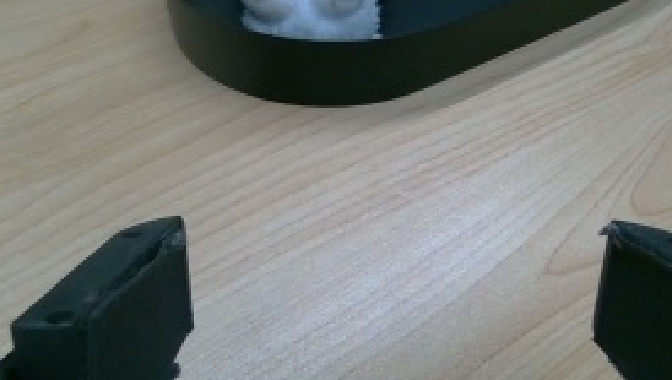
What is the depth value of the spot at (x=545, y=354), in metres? That's 0.151 m.
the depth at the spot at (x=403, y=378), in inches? Looks like 5.7 in.
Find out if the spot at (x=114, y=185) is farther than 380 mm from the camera Nope.
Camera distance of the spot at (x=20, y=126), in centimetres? That's 21.3 cm.
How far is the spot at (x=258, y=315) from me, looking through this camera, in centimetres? Estimated at 15.9 cm.
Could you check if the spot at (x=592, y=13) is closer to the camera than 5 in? Nope.
